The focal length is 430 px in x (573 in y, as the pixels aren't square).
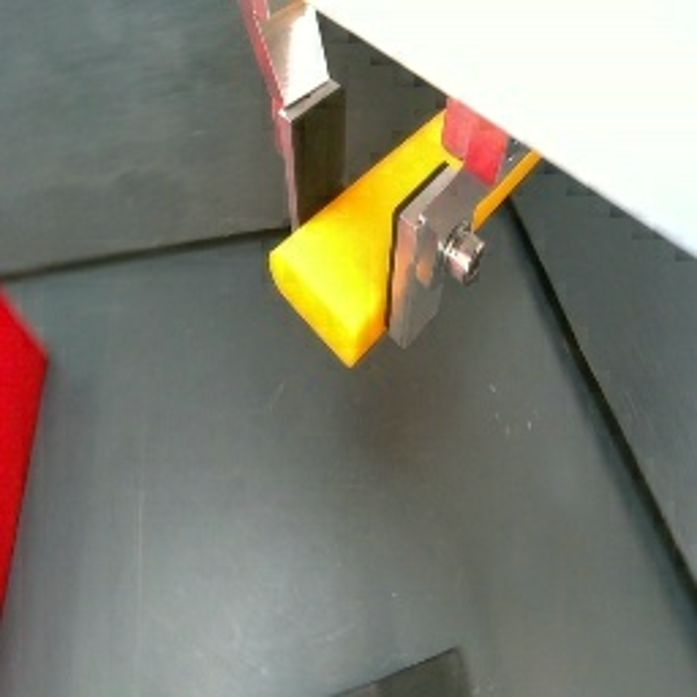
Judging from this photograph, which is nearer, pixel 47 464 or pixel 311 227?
pixel 311 227

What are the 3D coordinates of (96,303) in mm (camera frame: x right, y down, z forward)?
(-153, -21, 265)

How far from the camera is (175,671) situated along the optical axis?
0.181 m

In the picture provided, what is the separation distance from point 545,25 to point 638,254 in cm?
22.5

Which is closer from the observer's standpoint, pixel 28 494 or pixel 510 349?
pixel 28 494

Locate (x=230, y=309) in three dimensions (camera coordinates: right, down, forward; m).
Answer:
(-0.069, -0.018, 0.265)

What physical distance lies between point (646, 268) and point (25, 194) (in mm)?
364

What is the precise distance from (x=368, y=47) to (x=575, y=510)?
0.237 metres

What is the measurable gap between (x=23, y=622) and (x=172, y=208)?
0.183 metres

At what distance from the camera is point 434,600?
0.195 meters

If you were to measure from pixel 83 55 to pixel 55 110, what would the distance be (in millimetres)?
29

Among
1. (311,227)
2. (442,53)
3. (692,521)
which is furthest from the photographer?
(692,521)

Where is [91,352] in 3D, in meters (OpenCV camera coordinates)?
(-0.147, 0.002, 0.250)

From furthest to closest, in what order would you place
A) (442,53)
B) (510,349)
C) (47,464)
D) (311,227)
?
1. (510,349)
2. (47,464)
3. (311,227)
4. (442,53)

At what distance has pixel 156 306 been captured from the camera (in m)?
0.265

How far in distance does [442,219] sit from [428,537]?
140 millimetres

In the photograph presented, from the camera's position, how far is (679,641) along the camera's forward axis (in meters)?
0.189

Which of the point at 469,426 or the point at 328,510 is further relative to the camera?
the point at 469,426

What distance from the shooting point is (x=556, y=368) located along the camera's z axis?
250 millimetres

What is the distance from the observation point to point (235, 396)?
239 mm

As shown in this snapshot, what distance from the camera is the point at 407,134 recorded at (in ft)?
0.936

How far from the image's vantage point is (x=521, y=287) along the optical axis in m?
0.276

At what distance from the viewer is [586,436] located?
0.759 ft
